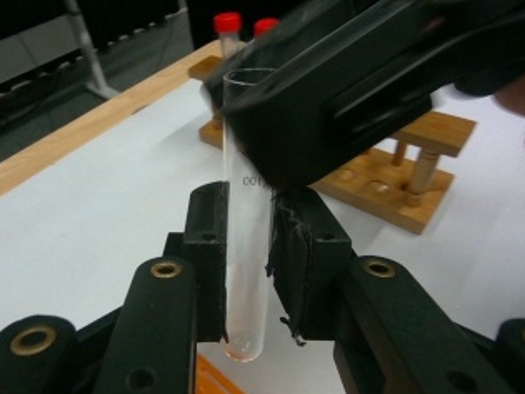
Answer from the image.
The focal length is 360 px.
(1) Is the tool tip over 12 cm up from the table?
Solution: yes
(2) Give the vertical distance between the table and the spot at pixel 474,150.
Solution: 0.0 cm
